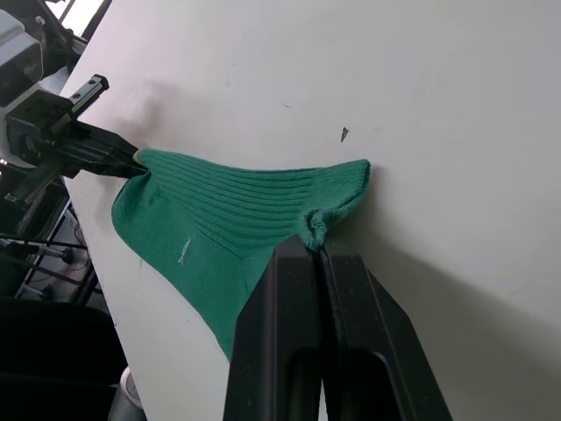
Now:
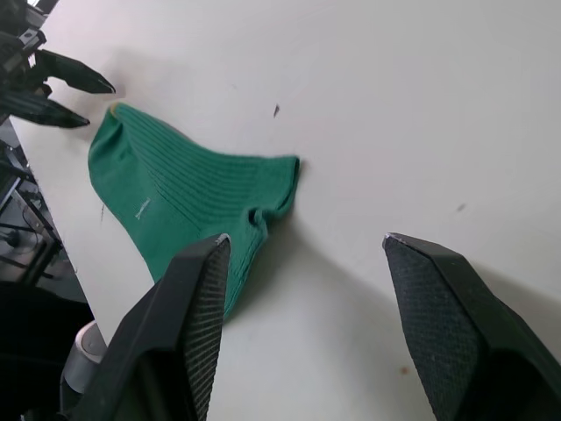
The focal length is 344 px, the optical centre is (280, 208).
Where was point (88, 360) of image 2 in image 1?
[133, 405]
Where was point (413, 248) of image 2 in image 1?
on the gripper
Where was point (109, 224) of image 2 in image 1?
[149, 271]
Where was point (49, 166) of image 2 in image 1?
[88, 200]
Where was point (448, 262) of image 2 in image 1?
on the gripper
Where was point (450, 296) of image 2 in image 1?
on the gripper
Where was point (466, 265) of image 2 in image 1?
on the gripper
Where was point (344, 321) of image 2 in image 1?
out of view
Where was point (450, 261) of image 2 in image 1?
on the gripper
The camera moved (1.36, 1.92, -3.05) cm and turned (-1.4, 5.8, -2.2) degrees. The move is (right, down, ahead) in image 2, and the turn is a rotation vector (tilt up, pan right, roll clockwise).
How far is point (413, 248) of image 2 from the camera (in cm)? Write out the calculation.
Same point in image 1: it moves with the camera, so can't triangulate
Estimated depth: about 8.6 cm
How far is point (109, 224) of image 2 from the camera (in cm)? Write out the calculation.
Same point in image 1: (149, 271)
Lens distortion: small
Without the rotation = (149, 271) rotated by (1.4, -5.8, 2.2) degrees = (106, 259)
Parallax in y = 259 - 224 = 35 px
Pixels from centre = 259 - 208 = 51 px
Depth = (focal length * move down - pixels from centre * move ahead) / parallax = (344 * 1.92 - 51 * (-3.05)) / 35 = (660.48 - (-155.55)) / 35 = 816.03 / 35 = 23.3 cm
